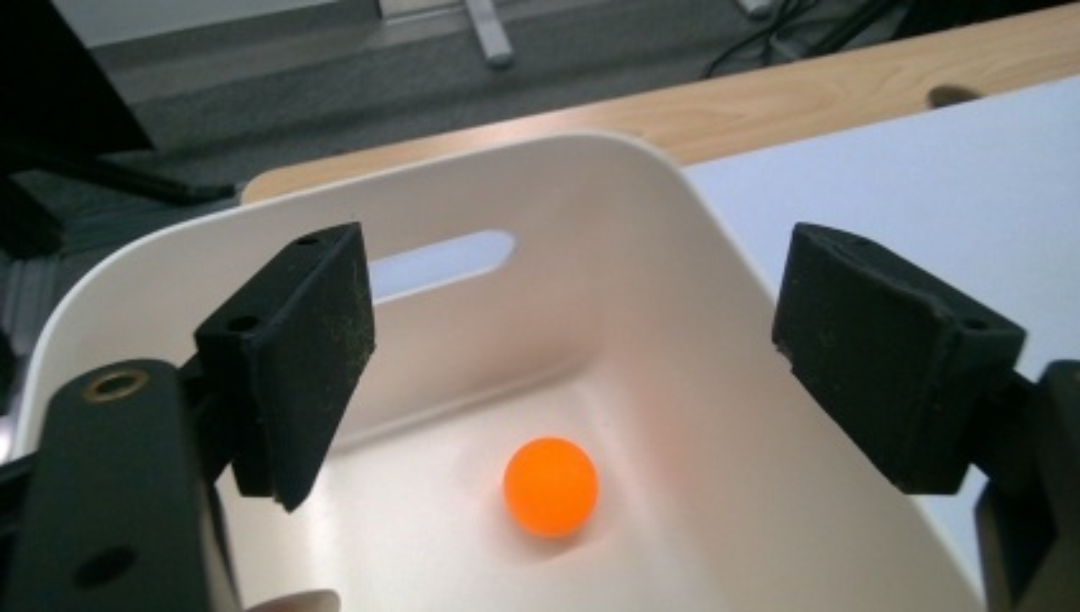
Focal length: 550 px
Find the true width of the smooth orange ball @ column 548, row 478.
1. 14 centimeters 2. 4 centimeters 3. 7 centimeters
2
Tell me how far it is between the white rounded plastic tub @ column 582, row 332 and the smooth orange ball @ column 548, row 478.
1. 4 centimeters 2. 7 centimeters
2
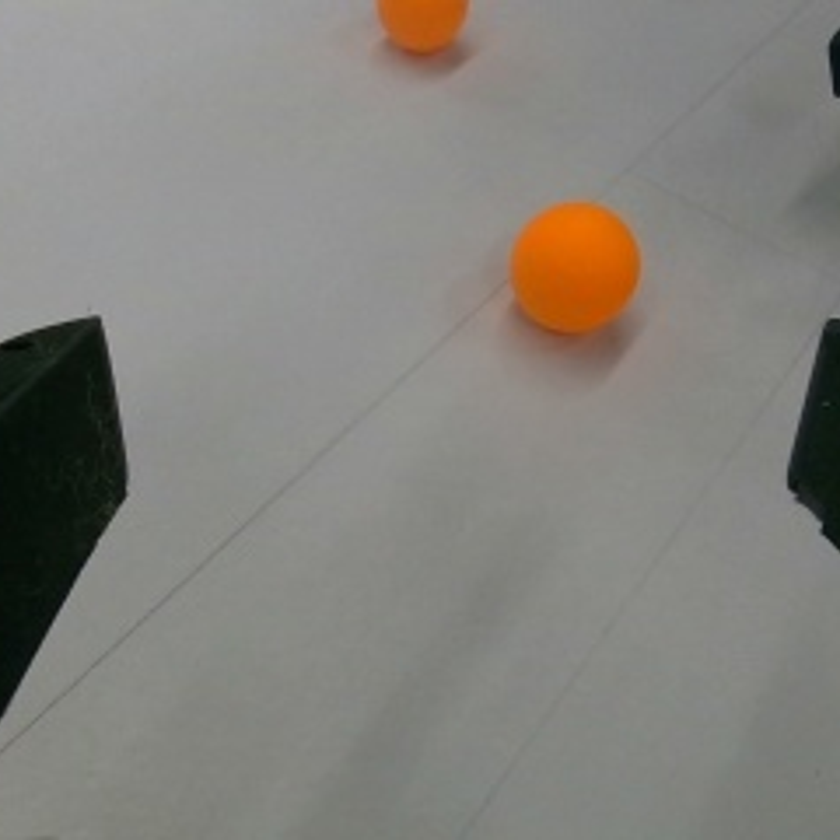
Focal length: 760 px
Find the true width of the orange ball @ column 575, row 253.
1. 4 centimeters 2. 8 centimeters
1
